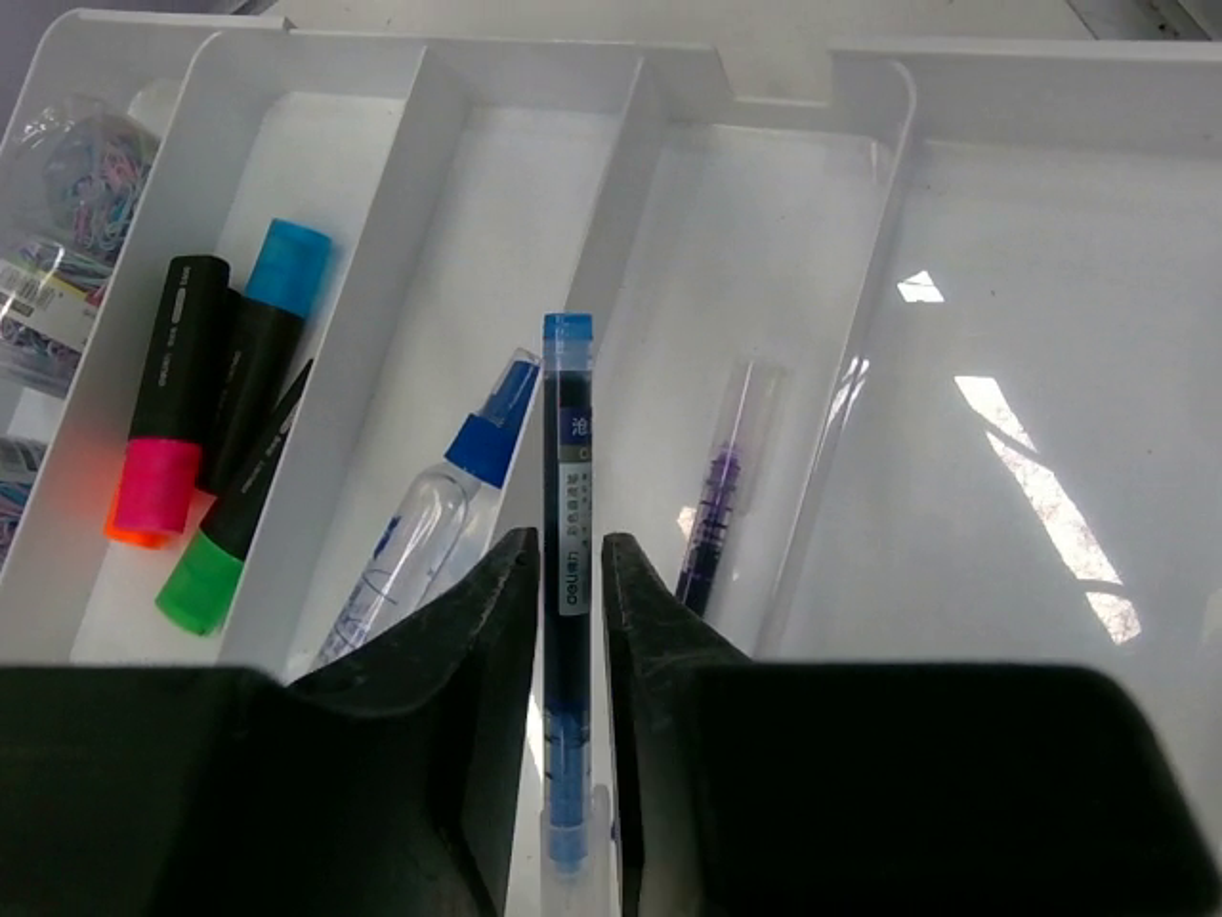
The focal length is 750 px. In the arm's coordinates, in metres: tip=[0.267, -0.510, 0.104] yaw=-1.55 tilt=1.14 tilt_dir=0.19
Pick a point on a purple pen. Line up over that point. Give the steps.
Purple pen: at (716, 507)
Going straight down, the gripper lands at: (569, 550)
Error right in the picture ~ 0.014 m
Error up in the picture ~ 0.020 m
Picture right, in the arm's axes = (cos(yaw), sin(yaw)) = (cos(-1.55), sin(-1.55)) = (0.021, -1.000)
Picture up, in the arm's axes = (-sin(yaw), cos(yaw)) = (1.000, 0.021)
Move = error right * picture right + error up * picture up = 0.014 * (0.021, -1.000) + 0.020 * (1.000, 0.021) = (0.020, -0.014) m
Target = tip + move = (0.267, -0.510) + (0.020, -0.014) = (0.287, -0.524) m
Distance to move = sqrt(0.020**2 + (-0.014)**2) = 0.024 m
Lined up before moving (within 0.02 m)? 0.024 >= 0.02, so no
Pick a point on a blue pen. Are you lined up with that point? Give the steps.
Blue pen: at (568, 440)
Going straight down, the gripper lands at: (569, 550)
Error right in the picture ~ 0.003 m
Error up in the picture ~ 0.019 m
Picture right, in the arm's axes = (cos(yaw), sin(yaw)) = (cos(-1.55), sin(-1.55)) = (0.021, -1.000)
Picture up, in the arm's axes = (-sin(yaw), cos(yaw)) = (1.000, 0.021)
Move = error right * picture right + error up * picture up = 0.003 * (0.021, -1.000) + 0.019 * (1.000, 0.021) = (0.019, -0.003) m
Target = tip + move = (0.267, -0.510) + (0.019, -0.003) = (0.286, -0.513) m
Distance to move = sqrt(0.019**2 + (-0.003)**2) = 0.019 m
Lined up (within 0.02 m)? 0.019 < 0.02, so yes
